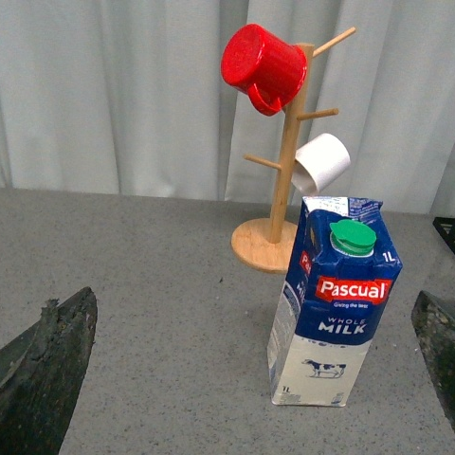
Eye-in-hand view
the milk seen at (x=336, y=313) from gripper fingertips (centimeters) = 20.2
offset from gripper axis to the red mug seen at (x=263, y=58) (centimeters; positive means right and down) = [3.8, -2.9]
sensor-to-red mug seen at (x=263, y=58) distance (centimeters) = 38.3
